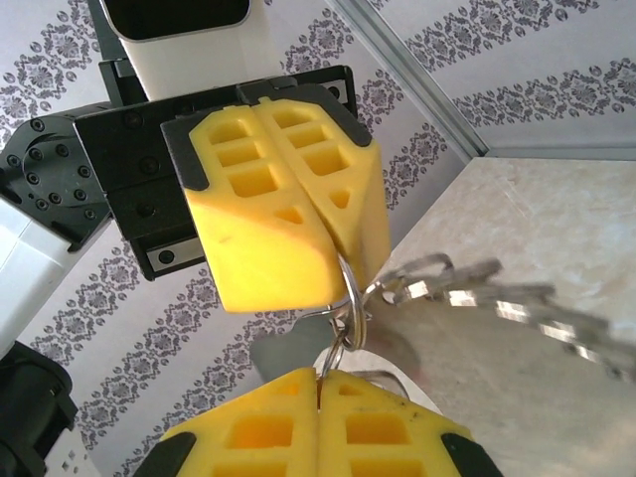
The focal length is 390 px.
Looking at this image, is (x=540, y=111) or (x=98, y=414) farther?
(x=98, y=414)

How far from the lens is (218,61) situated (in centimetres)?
13.0

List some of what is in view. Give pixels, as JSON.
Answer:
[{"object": "keyring", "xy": [348, 298]}]

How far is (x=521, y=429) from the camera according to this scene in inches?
13.46

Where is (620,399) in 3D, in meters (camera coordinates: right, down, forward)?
(0.235, 0.122, 0.300)

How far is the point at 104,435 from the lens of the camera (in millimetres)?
727

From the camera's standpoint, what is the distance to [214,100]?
13.0cm

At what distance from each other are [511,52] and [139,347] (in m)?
0.752

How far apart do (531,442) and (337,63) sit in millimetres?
613

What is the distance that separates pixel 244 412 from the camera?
0.233ft

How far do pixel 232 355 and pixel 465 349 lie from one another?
46.2cm

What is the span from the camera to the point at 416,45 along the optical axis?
0.641m

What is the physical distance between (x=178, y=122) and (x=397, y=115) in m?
0.672

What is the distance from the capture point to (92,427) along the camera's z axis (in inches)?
28.30

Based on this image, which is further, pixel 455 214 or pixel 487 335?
pixel 455 214

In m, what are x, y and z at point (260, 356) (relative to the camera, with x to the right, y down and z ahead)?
(-0.111, 0.221, 0.759)

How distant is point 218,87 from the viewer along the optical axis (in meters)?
0.131

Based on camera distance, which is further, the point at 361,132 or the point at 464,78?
the point at 464,78
